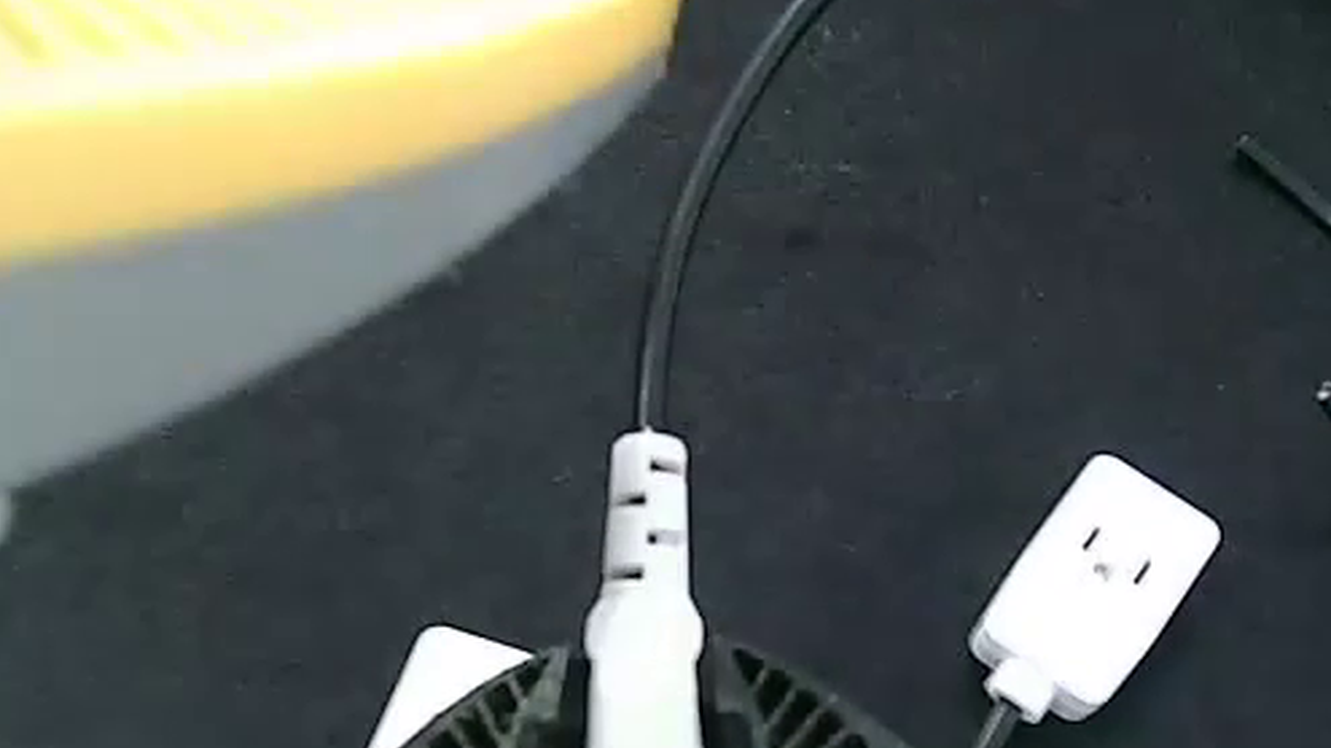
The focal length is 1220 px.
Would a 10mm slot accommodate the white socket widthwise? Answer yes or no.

No.

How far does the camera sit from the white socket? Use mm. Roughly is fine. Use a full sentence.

The camera is separated from the white socket by 243mm.

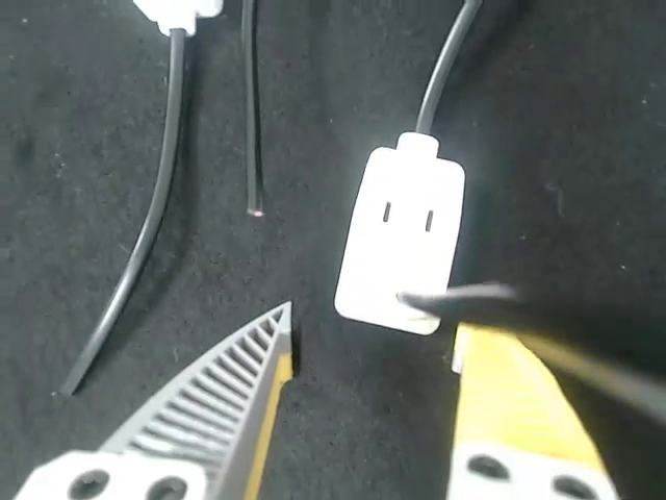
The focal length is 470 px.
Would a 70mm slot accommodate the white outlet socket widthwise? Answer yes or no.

Yes.

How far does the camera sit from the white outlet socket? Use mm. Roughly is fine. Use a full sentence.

The camera is separated from the white outlet socket by 125mm.

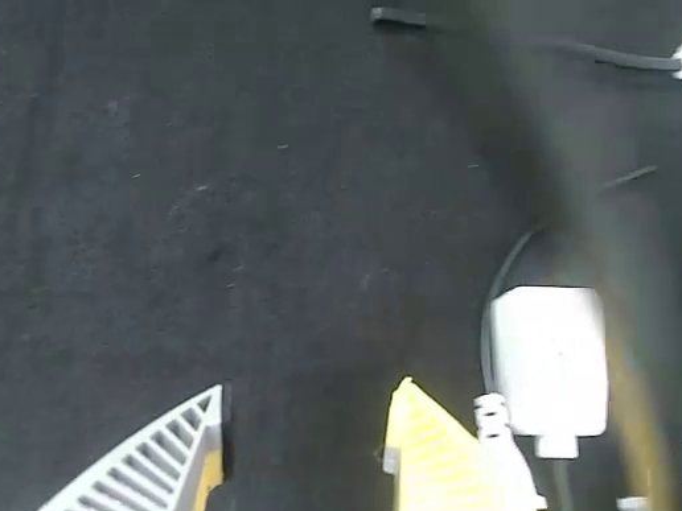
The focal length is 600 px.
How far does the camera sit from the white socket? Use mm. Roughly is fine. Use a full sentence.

The camera is separated from the white socket by 194mm.

